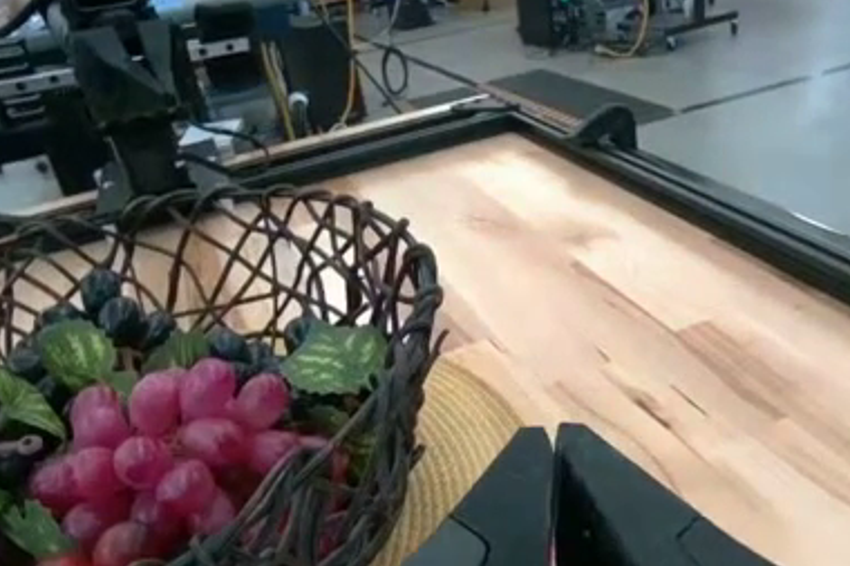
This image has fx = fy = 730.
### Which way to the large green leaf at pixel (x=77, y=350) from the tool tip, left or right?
Left

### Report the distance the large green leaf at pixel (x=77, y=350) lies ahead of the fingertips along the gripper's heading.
Roughly 18.2 centimeters

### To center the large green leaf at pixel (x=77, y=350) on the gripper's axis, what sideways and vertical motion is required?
17.9 centimeters to the left and 5.5 centimeters down

